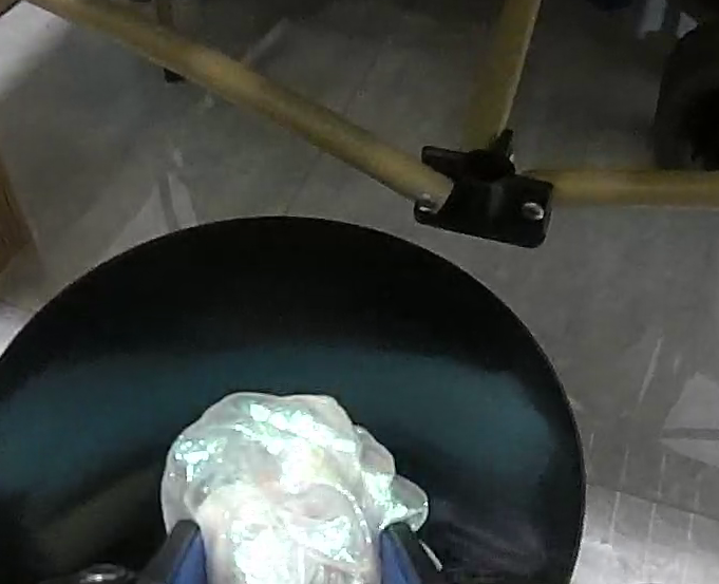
The distance from the camera to the plastic wad located at (287, 524) is 12.9 cm.
From where the picture was taken, the black bin located at (39, 429) is about 29.0 cm away.
Of the pair the surface at (356, 90) and the surface at (364, 322), the one farther out is the surface at (356, 90).
Measured from the camera, the farther of the surface at (710, 513) and the surface at (664, 181) is the surface at (710, 513).
Measured from the camera, the surface at (69, 138) is 79.4 cm away.
Of the surface at (699, 162) and the surface at (228, 406), the more distant from the viewpoint is the surface at (699, 162).
